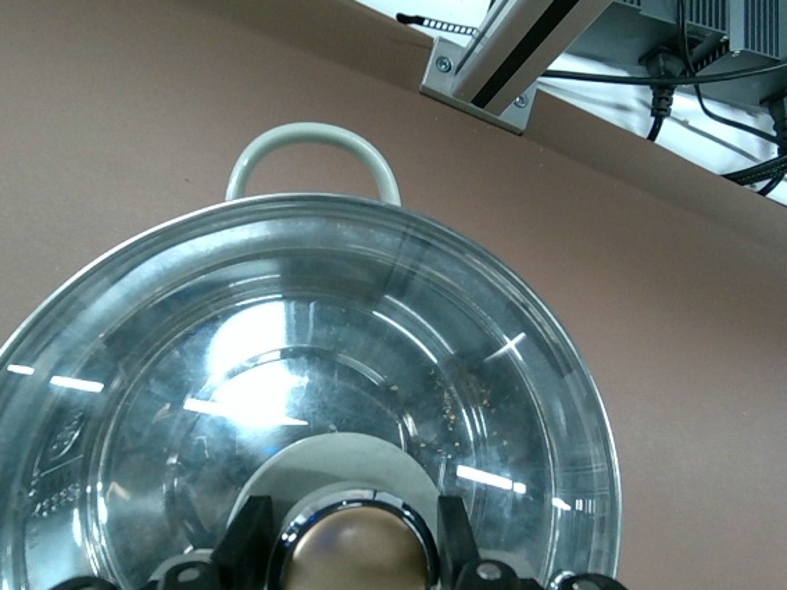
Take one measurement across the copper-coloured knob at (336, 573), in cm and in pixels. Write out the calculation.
Actual span ~ 3.9 cm
Edge pixels: (278, 573), (430, 573)
Span in the image = 430 - 278 = 152 px
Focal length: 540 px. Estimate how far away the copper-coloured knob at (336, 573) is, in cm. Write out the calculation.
Depth = focal length * actual span / span in the image = 540 * 3.9 / 152 = 13.9 cm
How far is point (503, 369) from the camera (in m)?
0.21
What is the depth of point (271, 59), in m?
0.34
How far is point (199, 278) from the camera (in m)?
0.19
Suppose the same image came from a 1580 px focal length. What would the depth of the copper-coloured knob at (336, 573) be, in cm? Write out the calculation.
Depth = focal length * actual span / span in the image = 1580 * 3.9 / 152 = 40.5 cm
